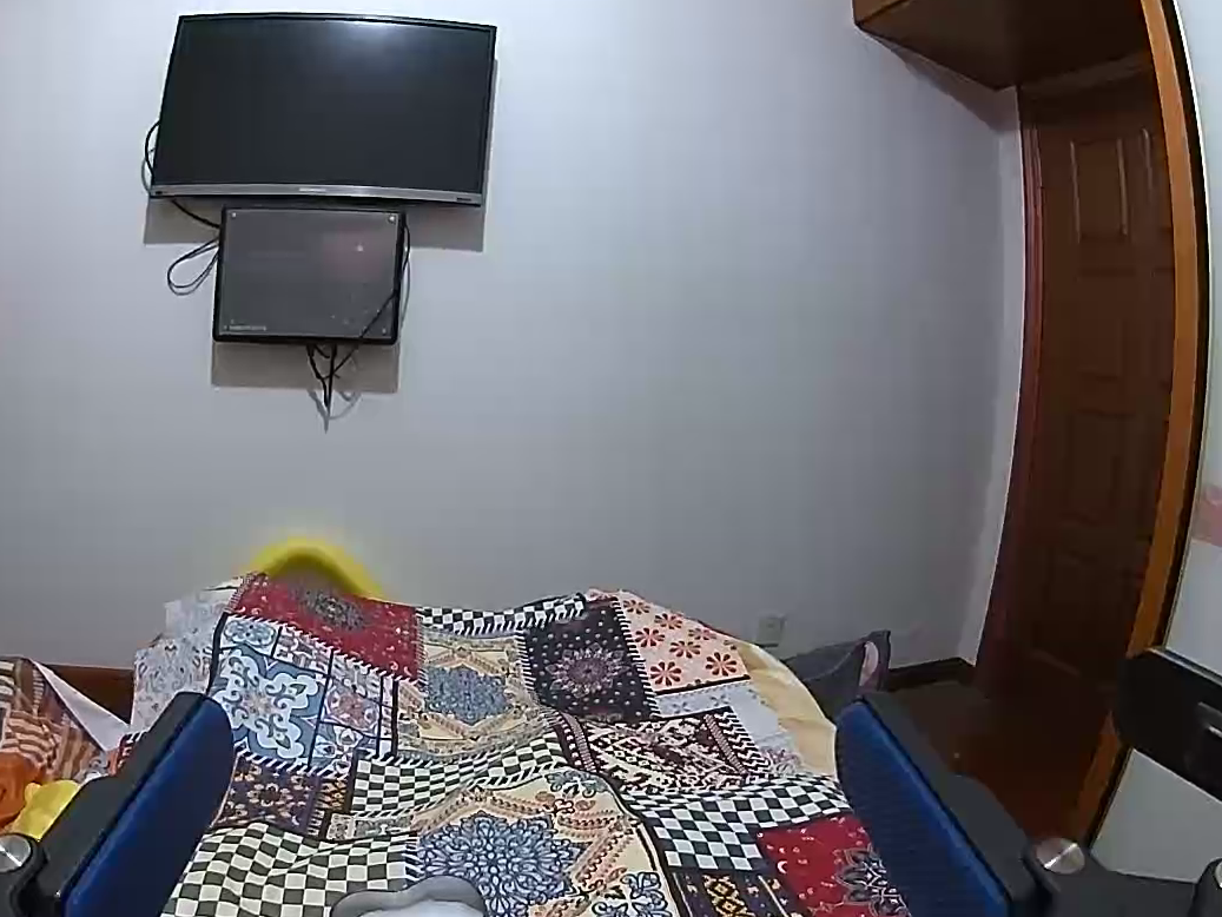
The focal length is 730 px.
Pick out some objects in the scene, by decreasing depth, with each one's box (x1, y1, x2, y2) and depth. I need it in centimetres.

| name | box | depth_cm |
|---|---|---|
| brown wooden door | [978, 70, 1173, 814] | 161.3 |
| yellow chair | [247, 536, 383, 600] | 153.8 |
| small black monitor | [213, 207, 403, 344] | 138.5 |
| black flat-screen television | [150, 13, 496, 204] | 130.9 |

